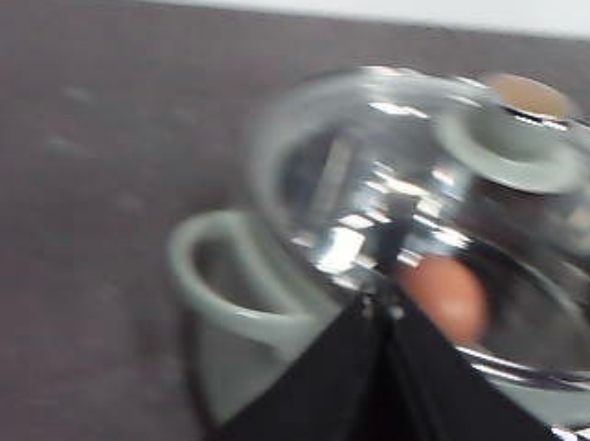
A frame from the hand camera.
<question>Measuring in pixels up from the bottom edge of the photo, is the lid at a greater height than the brown egg at (443,285)?</question>
<answer>yes</answer>
<question>If I flick the brown egg at (443,285) sideways toward whichever left-or-right border of the image is farthest, does it go right or left?</question>
<answer>left</answer>
